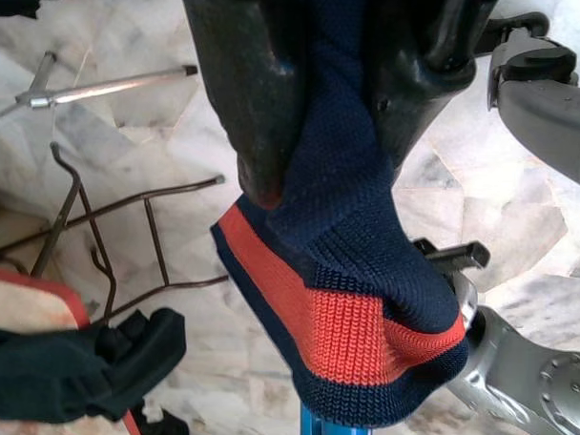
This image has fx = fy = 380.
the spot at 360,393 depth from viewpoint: 2.7 in
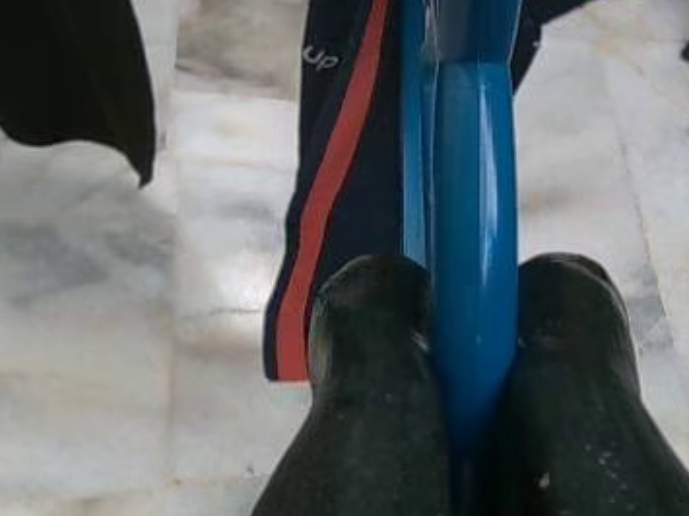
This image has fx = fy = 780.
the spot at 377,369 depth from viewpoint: 2.8 in
